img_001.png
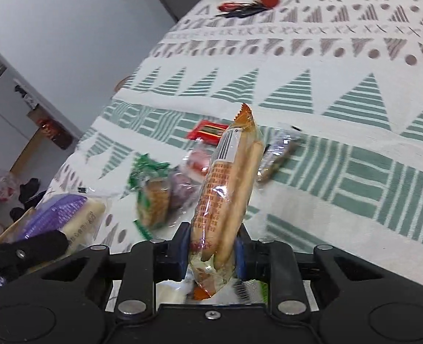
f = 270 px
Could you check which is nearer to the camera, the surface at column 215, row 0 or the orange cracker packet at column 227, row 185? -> the orange cracker packet at column 227, row 185
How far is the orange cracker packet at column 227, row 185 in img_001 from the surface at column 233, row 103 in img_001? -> 234 millimetres
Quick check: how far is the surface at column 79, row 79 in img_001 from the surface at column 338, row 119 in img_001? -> 1418 millimetres
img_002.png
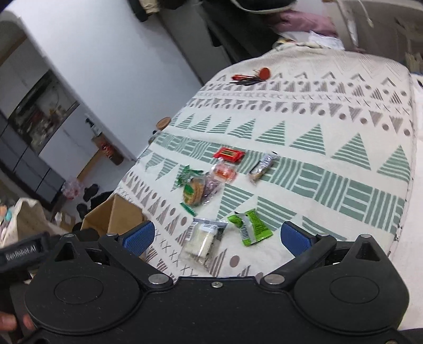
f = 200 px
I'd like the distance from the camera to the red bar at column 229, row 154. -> 399 millimetres
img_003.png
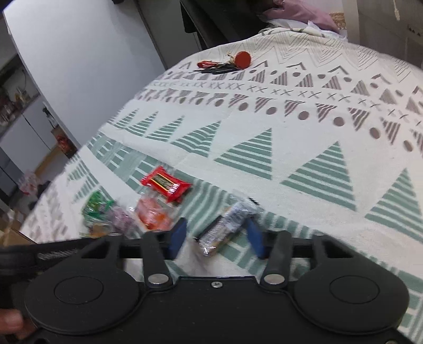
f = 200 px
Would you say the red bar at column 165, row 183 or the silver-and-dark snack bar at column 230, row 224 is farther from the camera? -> the red bar
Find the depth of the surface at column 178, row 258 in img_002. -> 314 millimetres
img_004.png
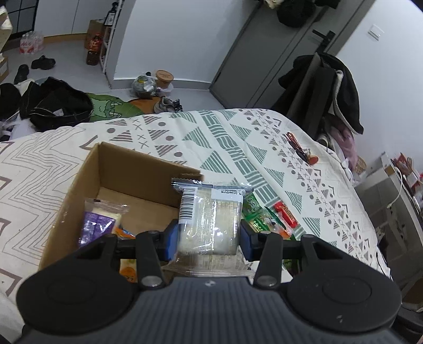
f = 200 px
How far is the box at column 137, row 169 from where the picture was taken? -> 262 millimetres
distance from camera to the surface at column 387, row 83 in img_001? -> 224 millimetres
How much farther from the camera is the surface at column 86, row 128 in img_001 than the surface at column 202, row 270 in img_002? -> 1132 millimetres
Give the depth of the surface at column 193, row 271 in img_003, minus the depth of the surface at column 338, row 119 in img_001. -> -90 millimetres
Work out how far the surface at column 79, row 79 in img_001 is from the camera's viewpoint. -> 1292 millimetres
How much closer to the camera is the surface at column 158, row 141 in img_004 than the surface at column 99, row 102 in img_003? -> 739 millimetres
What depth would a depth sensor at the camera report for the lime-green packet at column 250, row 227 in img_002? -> 257 millimetres
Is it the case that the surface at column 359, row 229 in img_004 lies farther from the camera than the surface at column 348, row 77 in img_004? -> no
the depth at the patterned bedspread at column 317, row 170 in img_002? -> 282 millimetres
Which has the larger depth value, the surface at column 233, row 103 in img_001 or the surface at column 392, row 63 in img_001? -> the surface at column 233, row 103 in img_001
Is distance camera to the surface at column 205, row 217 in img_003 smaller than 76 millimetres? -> no
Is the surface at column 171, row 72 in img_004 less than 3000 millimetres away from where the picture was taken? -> yes
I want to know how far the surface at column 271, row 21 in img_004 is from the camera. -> 1086 millimetres
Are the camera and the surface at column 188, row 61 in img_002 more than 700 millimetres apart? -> yes
